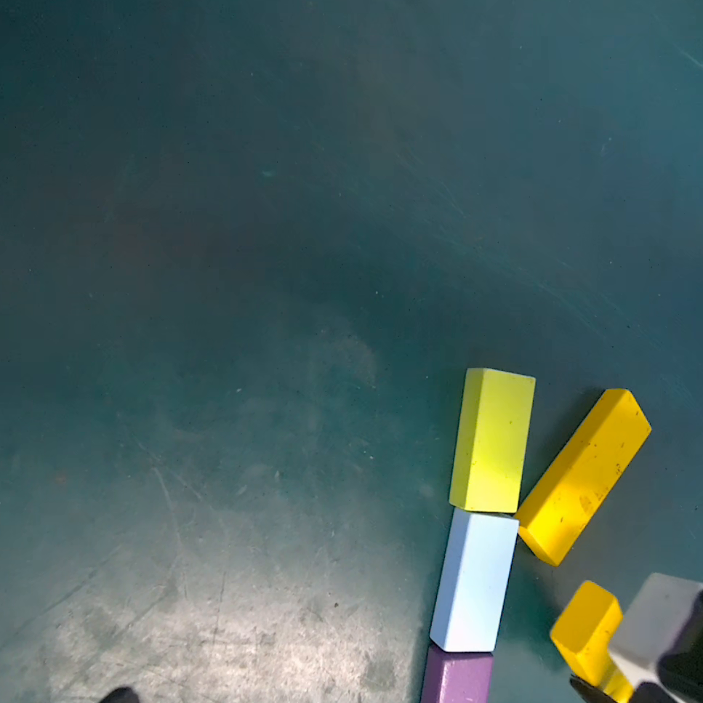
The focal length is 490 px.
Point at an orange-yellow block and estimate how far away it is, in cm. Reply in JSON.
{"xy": [565, 499], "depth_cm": 23.7}
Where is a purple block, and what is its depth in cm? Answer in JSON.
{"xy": [459, 672], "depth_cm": 22.2}
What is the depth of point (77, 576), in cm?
16.7
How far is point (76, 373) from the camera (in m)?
0.16
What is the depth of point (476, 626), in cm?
22.3
